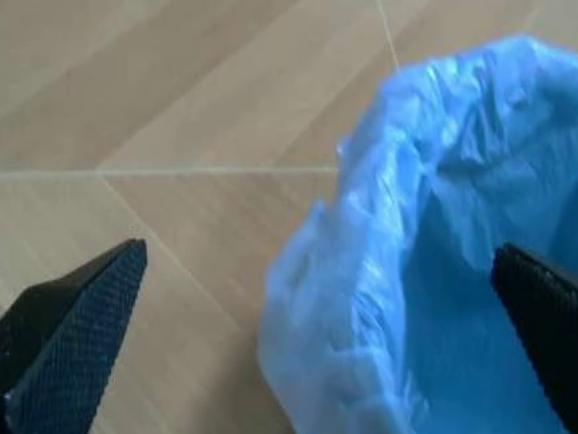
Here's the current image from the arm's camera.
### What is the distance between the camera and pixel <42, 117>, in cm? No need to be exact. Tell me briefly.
Pixel <42, 117> appears at a camera distance of 53 cm.

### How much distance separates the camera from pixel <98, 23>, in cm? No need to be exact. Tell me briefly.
The depth of pixel <98, 23> is 63 cm.

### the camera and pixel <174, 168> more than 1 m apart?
No

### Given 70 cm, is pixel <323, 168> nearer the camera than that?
Yes

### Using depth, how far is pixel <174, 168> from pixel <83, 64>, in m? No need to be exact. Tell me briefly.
The distance separating pixel <174, 168> and pixel <83, 64> is roughly 0.19 m.

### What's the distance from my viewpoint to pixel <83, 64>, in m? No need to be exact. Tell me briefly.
The distance between the lens and pixel <83, 64> is 0.58 m.

